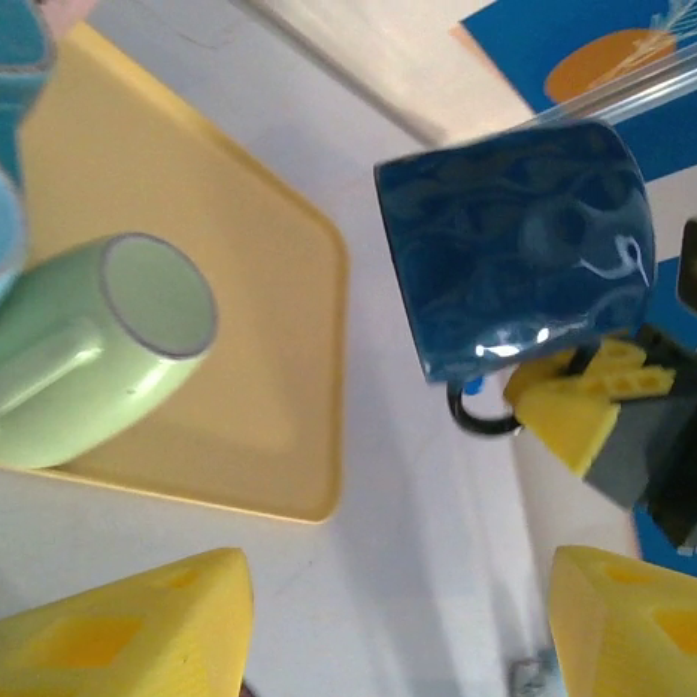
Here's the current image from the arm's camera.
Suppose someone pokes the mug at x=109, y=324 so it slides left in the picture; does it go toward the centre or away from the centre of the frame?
away from the centre
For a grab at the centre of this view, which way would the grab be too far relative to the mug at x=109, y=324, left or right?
right
